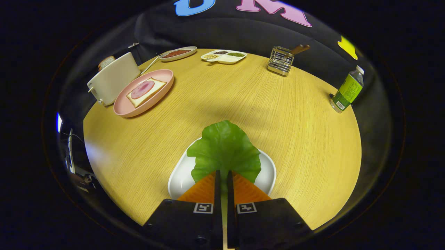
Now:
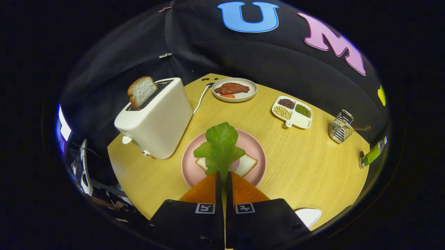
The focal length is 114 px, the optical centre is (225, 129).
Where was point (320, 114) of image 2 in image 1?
[260, 58]
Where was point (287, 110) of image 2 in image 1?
[217, 55]
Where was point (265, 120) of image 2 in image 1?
[194, 64]
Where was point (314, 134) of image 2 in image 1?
[244, 67]
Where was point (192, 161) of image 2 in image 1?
[128, 97]
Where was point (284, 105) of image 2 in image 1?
[216, 53]
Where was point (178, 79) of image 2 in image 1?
[131, 52]
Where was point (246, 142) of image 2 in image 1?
[167, 77]
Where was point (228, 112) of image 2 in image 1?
[167, 68]
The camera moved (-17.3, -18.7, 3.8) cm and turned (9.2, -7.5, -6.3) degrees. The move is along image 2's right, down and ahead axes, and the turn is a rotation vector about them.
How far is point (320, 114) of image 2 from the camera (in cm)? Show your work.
Match in image 1: (260, 58)
Lens distortion: too large to triangulate
Depth ≈ 35.3 cm
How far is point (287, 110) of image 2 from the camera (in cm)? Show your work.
Match in image 1: (217, 55)
Lens distortion: too large to triangulate
Depth ≈ 36.0 cm
